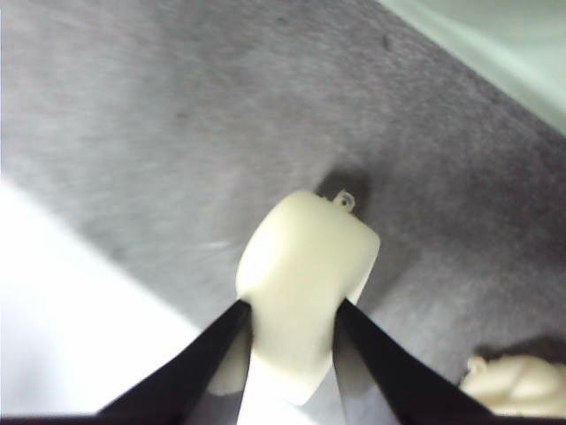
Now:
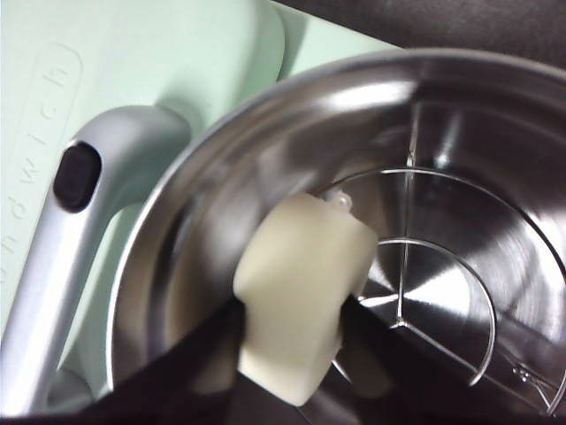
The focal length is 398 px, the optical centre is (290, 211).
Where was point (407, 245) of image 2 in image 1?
out of view
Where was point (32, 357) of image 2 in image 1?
out of view
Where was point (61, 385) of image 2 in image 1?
out of view
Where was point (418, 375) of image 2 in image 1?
on the gripper
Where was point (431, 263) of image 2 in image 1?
out of view
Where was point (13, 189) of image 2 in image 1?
out of view
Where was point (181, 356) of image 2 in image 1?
on the gripper
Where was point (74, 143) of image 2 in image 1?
out of view
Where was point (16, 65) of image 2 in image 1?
out of view
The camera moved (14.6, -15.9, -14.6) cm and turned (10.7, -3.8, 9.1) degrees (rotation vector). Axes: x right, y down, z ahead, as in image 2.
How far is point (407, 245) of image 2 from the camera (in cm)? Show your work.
Same point in image 1: out of view, so can't triangulate
Depth ≈ 14.3 cm
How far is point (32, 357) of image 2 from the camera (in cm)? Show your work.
Same point in image 1: out of view, so can't triangulate
Depth ≈ 13.9 cm
